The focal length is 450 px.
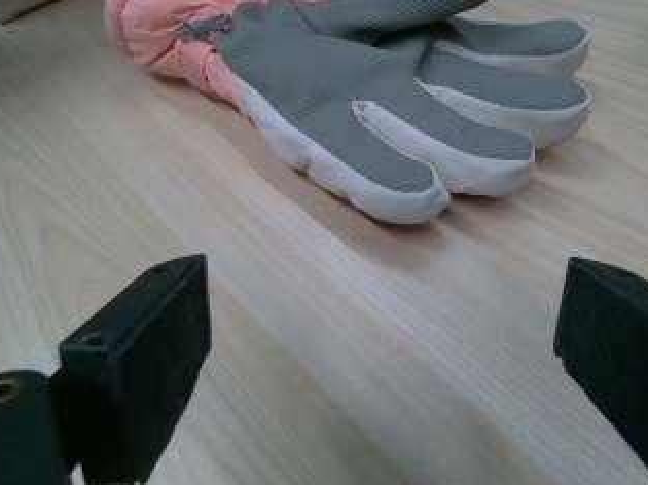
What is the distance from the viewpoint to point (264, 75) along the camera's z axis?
0.603 ft

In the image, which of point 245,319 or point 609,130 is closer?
point 245,319

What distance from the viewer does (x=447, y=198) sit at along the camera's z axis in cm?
15.2

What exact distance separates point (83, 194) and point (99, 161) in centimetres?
2.0

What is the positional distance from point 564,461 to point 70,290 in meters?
0.173

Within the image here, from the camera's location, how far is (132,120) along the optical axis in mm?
224

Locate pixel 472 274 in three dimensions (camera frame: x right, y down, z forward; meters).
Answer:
(0.051, 0.011, 0.152)

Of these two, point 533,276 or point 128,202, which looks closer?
point 533,276

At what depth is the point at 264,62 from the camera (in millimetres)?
185

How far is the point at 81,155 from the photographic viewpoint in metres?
0.214

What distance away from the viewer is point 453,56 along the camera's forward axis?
0.602 ft

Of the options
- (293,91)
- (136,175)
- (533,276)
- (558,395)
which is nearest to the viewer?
(558,395)

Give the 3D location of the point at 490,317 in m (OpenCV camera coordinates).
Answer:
(0.054, 0.024, 0.143)

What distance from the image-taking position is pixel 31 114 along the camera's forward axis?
0.237m

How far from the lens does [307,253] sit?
0.166 metres

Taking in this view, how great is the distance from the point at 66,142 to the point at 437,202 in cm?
18.1

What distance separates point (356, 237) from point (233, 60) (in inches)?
3.77

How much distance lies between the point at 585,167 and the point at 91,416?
0.601ft

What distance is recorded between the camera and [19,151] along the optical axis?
8.71 inches

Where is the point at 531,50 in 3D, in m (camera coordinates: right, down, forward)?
(0.084, -0.078, 0.177)

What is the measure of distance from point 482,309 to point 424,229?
37mm

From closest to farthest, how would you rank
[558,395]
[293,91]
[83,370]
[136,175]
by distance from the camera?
1. [83,370]
2. [558,395]
3. [293,91]
4. [136,175]

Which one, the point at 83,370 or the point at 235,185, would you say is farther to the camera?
the point at 235,185
